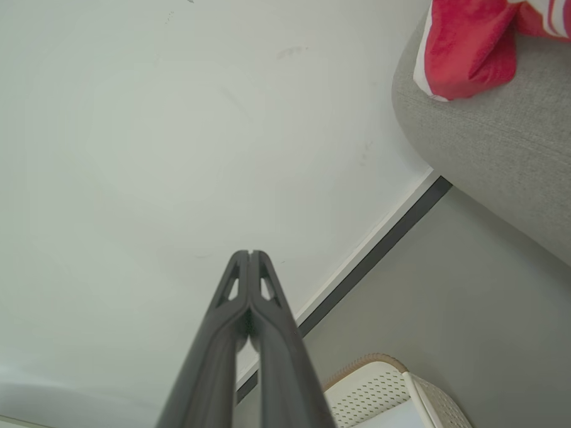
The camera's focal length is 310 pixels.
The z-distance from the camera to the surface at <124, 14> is 447 millimeters.
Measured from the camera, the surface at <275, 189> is 618 millimeters away.
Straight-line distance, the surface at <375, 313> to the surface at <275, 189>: 355 millimeters.
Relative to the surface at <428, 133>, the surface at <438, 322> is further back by 204 millimeters.
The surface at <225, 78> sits 511 millimeters from the camera.
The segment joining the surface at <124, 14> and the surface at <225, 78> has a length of 168 millimeters.
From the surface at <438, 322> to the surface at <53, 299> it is 832 millimeters.
